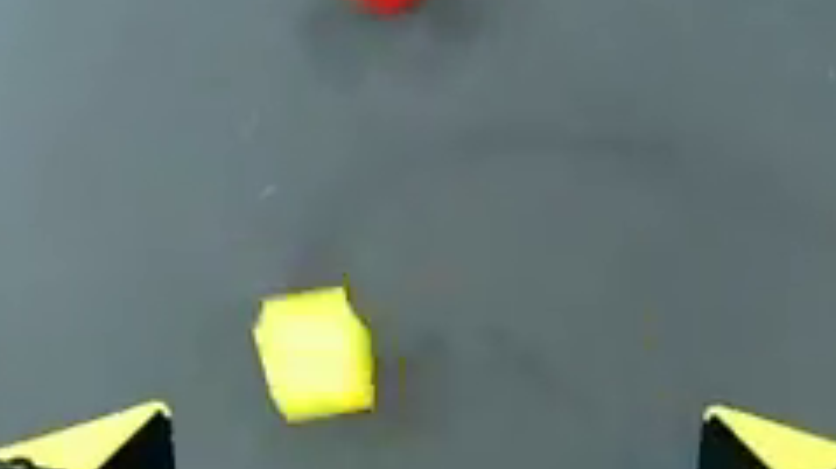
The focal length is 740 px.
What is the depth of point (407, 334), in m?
0.26
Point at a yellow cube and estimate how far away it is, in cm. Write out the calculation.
Position in the image: (316, 351)
Opposite edges: (305, 292), (325, 413)
Apparent span = sqrt((325 - 305)^2 + (413 - 292)^2) = 123 px
Real span: about 4.4 cm
Depth = focal length * real span / apparent span = 740 * 4.4 / 123 = 26.5 cm
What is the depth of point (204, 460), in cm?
29.2
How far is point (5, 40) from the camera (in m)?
0.37
